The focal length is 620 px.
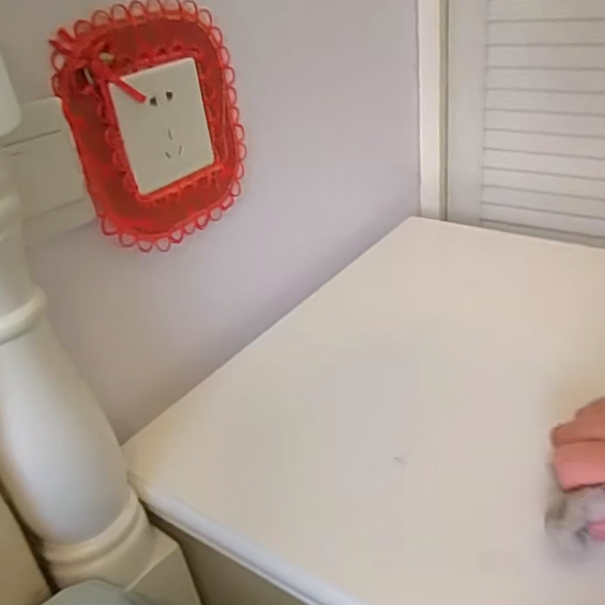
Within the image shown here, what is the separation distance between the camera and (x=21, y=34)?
511 millimetres

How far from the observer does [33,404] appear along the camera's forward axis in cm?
37.4

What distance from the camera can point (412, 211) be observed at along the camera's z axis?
34.41 inches

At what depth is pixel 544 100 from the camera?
0.760 m

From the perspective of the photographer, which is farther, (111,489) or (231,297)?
(231,297)

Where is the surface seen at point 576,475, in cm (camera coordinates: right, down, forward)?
(17.0, 10.8, 37.5)

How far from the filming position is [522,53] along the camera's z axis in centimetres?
75.4

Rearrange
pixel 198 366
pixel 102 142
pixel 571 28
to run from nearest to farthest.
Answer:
1. pixel 102 142
2. pixel 198 366
3. pixel 571 28

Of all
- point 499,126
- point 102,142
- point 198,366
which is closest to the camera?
point 102,142

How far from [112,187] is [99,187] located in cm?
1.2

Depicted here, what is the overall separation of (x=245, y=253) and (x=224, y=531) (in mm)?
353

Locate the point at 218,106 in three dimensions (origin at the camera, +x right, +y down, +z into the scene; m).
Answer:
(-0.071, -0.167, 0.541)

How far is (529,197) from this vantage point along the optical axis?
32.52 inches

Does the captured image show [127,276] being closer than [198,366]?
Yes

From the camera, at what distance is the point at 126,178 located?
1.559 feet

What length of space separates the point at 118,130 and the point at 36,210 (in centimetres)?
8.9

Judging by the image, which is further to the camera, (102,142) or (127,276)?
(127,276)

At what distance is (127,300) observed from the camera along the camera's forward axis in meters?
0.567

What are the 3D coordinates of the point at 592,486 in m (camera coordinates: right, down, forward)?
(0.177, 0.113, 0.369)

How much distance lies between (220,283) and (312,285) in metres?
0.156

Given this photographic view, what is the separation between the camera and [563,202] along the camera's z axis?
31.65 inches

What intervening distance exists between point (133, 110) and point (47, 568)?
12.91 inches

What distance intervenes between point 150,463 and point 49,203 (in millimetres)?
223
